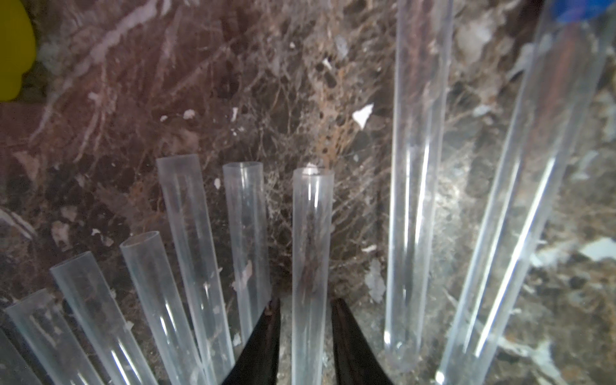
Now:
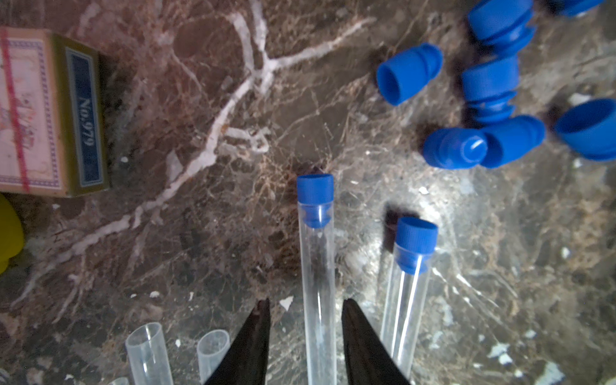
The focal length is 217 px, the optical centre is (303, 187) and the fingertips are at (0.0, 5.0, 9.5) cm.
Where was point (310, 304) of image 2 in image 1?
[400, 112]
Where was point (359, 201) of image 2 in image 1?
out of view
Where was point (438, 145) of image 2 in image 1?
out of view
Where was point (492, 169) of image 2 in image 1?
out of view
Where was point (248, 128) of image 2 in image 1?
out of view
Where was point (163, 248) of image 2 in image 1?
[200, 42]
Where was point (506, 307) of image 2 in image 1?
out of view
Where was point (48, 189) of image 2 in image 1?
out of view
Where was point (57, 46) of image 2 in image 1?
out of view
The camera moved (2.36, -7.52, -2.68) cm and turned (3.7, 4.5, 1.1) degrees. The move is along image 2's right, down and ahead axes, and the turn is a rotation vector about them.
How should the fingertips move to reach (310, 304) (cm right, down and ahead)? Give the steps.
Match in image 1: (400, 112)
Lens distortion: small
Corrected for the turn = (400, 112) rotated by (-3.7, -4.5, -1.1) degrees = (377, 128)
Parallax in y = 128 - 304 = -176 px
Pixels from centre = 128 - 187 = -59 px
Depth = (focal length * move down - pixels from centre * move ahead) / parallax = (217 * (-7.52) - (-59) * (-2.68)) / (-176) = (-1631.84 - 158.12) / (-176) = -1789.96 / (-176) = 10.2 cm
Right of the camera: about 0.4 cm
Down from the camera: about 5.2 cm
Offset = (right, down, depth) - fingertips = (0.4, 5.2, 10.2) - (0.0, 5.0, 9.5) = (0.4, 0.2, 0.7) cm
Between the fingers? maybe
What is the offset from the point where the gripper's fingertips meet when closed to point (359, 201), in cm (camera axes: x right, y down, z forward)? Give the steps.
Match in image 1: out of view, so can't triangulate
Depth by eye: about 9.9 cm
Right of the camera = (x - centre x) * depth / focal length = (359 - 303) * 9.9 / 217 = 2.6 cm
Down from the camera = (y - centre y) * depth / focal length = (201 - 187) * 9.9 / 217 = 0.6 cm
Offset = (right, down, depth) - fingertips = (2.6, 0.6, 9.9) - (0.0, 5.0, 9.5) = (2.6, -4.4, 0.4) cm
Between the fingers? no
